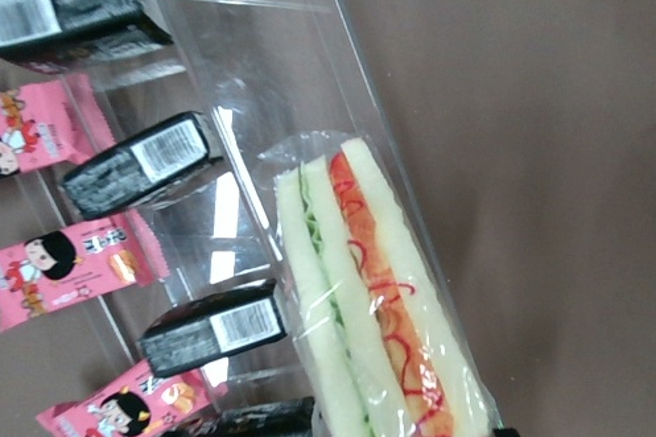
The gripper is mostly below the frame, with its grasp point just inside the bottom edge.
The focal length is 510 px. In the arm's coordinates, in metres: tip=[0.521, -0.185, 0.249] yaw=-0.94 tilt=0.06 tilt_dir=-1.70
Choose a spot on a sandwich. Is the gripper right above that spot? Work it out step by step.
Sandwich: at (380, 337)
Spot straight below the gripper: (347, 415)
Gap right in the picture ≈ 0.013 m
Gap up in the picture ≈ 0.021 m
Picture right, in the arm's axes = (cos(yaw), sin(yaw)) = (cos(-0.94), sin(-0.94)) = (0.590, -0.808)
Picture up, in the arm's axes = (-sin(yaw), cos(yaw)) = (0.808, 0.590)
Move = gap right × picture right + gap up × picture up = 0.013 × (0.590, -0.808) + 0.021 × (0.808, 0.590) = (0.025, 0.002) m
Goal = tip + move = (0.521, -0.185) + (0.025, 0.002) = (0.546, -0.183) m
Distance to move = √(0.025² + 0.002²) = 0.025 m
Lined up (within 0.02 m)? 0.025 ≥ 0.02, so no
